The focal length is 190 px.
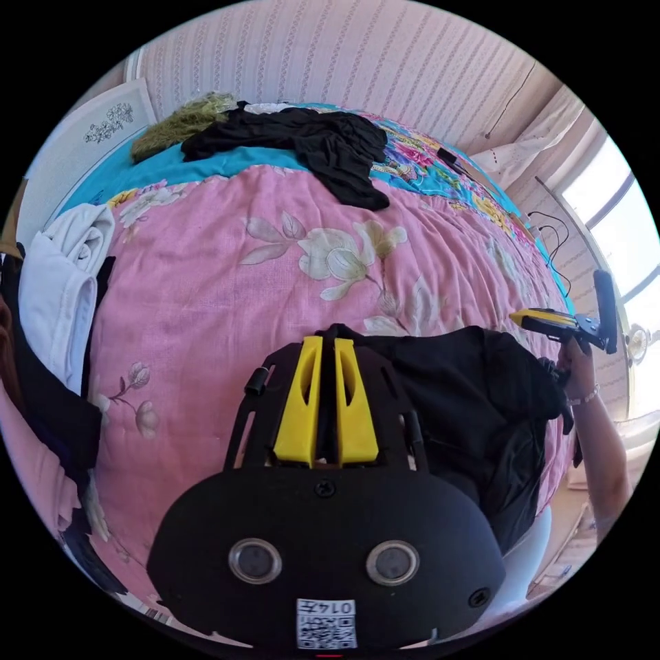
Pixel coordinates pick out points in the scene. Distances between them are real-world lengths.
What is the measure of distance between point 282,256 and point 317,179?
0.751 ft

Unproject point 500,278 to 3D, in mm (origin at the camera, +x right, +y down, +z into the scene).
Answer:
(374, -130, 322)

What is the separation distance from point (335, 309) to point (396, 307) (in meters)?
0.084

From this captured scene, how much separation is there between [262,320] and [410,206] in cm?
37.0

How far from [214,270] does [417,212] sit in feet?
1.218

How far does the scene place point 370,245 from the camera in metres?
0.254

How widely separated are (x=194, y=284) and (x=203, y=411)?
135mm

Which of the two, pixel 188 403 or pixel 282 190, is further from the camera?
pixel 282 190

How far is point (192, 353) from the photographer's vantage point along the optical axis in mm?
161

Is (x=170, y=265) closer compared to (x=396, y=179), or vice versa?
(x=170, y=265)

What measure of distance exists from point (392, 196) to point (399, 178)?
0.121 m

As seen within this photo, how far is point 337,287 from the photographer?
0.223m

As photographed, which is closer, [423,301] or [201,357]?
[201,357]

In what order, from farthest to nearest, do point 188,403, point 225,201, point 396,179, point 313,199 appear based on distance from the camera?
point 396,179 → point 313,199 → point 225,201 → point 188,403

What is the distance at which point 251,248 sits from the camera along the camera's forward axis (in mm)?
206

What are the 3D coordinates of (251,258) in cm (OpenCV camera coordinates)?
(-9.5, -9.1, 20.2)

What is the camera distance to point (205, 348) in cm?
16.5

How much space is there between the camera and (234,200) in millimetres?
229

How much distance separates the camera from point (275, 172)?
10.67 inches

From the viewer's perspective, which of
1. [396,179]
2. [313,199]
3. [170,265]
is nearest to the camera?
[170,265]

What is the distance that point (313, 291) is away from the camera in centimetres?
21.2

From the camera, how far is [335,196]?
28.7cm

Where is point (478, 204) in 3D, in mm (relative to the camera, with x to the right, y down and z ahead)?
(546, -495, 492)
